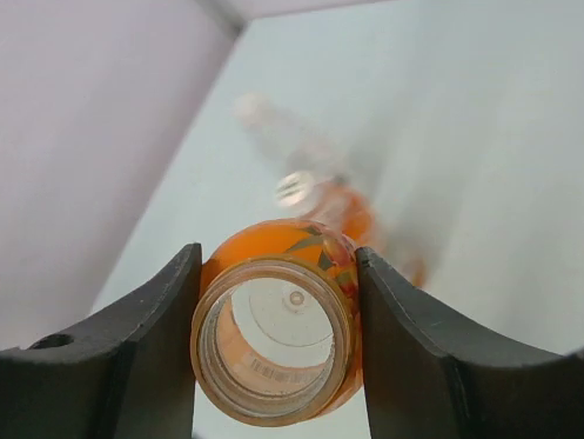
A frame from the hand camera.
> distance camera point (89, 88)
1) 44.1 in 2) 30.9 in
2
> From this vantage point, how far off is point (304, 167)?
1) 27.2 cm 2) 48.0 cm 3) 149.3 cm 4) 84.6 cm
2
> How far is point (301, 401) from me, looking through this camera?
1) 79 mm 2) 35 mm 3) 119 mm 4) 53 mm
3
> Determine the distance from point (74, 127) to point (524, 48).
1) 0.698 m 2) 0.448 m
1
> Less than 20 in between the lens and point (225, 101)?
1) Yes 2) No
2
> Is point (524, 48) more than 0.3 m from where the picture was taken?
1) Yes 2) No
1
